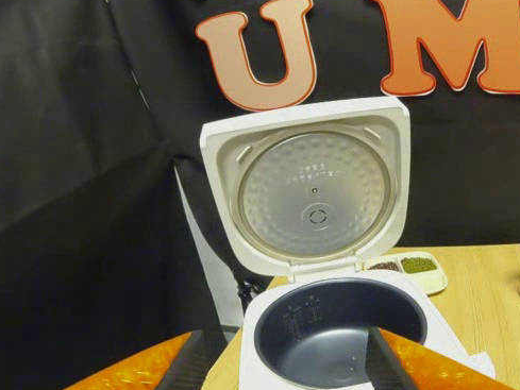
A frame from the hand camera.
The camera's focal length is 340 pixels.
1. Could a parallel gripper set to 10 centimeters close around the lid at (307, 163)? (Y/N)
N
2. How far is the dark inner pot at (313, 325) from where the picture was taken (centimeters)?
48.4 centimeters
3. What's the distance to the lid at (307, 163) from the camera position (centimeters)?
38.0 centimeters
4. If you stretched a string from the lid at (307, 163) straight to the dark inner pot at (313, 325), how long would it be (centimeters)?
28.5 centimeters
